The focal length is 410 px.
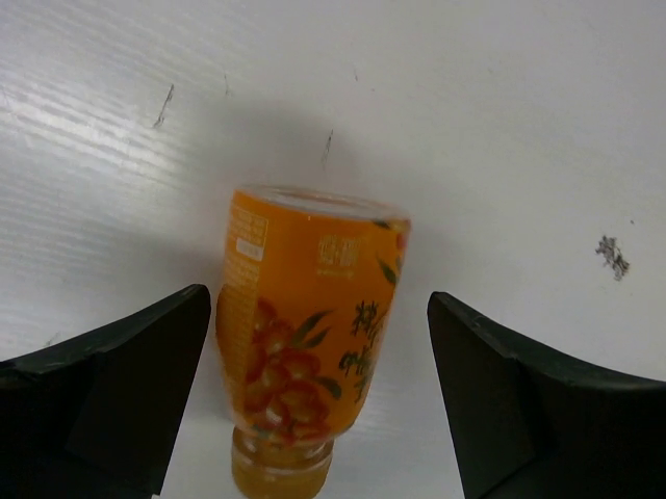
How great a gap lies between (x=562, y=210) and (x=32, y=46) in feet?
0.79

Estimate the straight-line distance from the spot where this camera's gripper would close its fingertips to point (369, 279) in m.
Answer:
0.03

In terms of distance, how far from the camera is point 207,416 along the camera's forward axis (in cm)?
18.0

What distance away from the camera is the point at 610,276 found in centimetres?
22.9

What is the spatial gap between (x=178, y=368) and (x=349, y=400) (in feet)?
0.18

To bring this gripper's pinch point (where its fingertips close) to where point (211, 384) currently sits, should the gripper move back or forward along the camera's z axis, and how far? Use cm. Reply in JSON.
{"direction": "forward", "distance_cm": 2.8}

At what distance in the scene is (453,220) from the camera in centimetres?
19.6

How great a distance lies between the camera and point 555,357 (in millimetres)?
85

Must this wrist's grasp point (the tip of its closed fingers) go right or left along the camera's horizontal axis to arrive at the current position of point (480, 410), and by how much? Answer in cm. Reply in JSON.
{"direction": "right", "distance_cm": 4.1}

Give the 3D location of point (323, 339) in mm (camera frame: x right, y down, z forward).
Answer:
(-3, 26, 122)

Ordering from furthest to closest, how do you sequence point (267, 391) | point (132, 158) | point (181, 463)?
point (181, 463) > point (132, 158) > point (267, 391)

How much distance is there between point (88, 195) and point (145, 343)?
0.08m

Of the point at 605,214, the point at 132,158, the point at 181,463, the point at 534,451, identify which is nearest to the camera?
the point at 534,451

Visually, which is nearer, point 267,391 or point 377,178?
point 267,391

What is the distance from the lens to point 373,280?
125mm

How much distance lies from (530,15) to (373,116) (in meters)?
0.09

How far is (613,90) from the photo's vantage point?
0.21 meters

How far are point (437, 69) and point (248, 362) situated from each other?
0.15 meters

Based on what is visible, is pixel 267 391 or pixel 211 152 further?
pixel 211 152

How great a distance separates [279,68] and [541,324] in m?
0.19

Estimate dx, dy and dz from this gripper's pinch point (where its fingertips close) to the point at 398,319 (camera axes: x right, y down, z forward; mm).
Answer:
(37, 15, 48)

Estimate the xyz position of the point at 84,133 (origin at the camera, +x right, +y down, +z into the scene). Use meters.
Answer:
(-0.091, -0.044, 0.148)

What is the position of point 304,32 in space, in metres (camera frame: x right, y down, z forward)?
(-0.011, -0.088, 0.162)

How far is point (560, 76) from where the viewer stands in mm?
197

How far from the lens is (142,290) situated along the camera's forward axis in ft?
0.54

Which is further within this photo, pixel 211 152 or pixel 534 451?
pixel 211 152

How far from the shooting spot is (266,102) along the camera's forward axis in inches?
6.41
